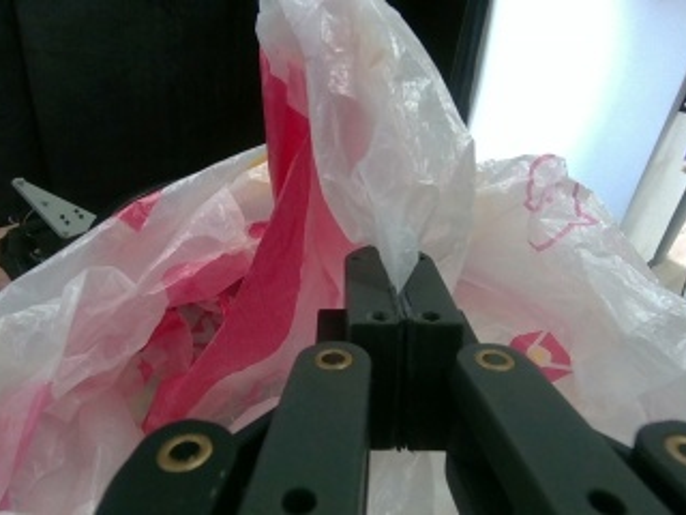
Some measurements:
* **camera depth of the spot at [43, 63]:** 111.0 centimeters
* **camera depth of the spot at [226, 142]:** 150.5 centimeters
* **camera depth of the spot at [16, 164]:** 116.4 centimeters
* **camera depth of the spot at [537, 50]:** 166.6 centimeters
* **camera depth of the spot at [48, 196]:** 46.0 centimeters
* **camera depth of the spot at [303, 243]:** 14.3 centimeters
